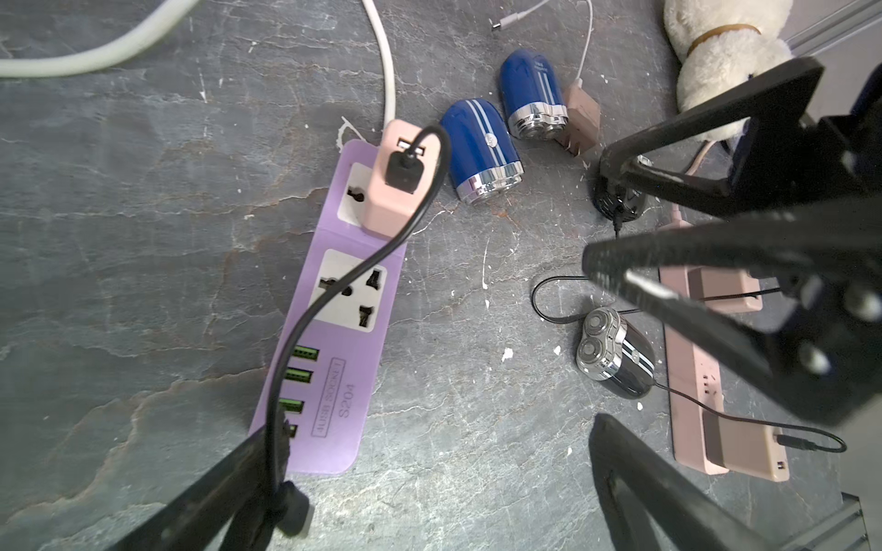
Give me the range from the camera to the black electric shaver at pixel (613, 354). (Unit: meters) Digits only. 0.237
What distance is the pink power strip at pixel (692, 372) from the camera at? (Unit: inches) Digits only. 11.6
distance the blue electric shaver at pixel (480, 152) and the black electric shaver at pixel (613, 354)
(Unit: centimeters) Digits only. 17.5
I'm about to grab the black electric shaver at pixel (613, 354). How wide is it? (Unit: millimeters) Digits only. 66
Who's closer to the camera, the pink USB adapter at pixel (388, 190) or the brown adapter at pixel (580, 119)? pink USB adapter
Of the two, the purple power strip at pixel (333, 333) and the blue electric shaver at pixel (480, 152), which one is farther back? blue electric shaver
